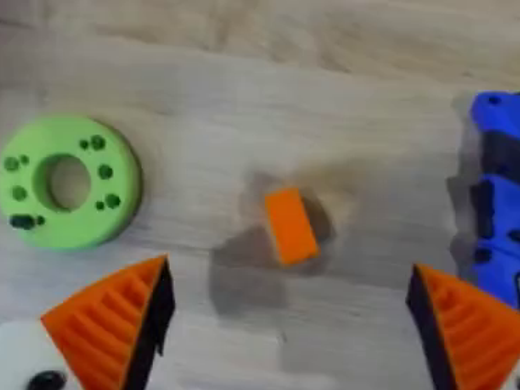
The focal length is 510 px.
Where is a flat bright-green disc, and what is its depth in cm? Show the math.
Position in the image: (67, 183)
Endpoints: (68, 117), (68, 247)
Size in the image = 247 - 117 = 130 px
Real size ≈ 8.3 cm
Distance from the camera = focal length × real size / size in the image = 510 × 8.3 / 130 = 32.6 cm
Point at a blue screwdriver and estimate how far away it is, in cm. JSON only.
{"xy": [512, 240], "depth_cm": 30.8}
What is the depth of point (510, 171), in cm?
30.8
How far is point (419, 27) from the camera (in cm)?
33.7
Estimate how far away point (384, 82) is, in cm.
34.0
